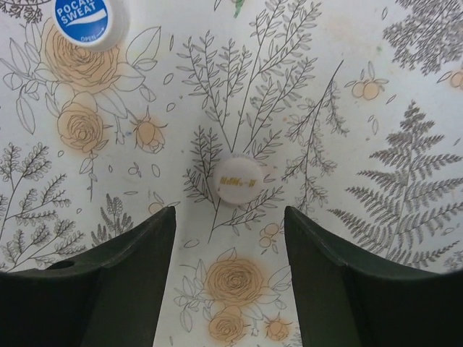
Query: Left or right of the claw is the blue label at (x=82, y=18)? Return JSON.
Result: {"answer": "left"}
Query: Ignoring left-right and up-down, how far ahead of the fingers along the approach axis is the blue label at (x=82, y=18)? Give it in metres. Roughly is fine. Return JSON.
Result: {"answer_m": 0.06}
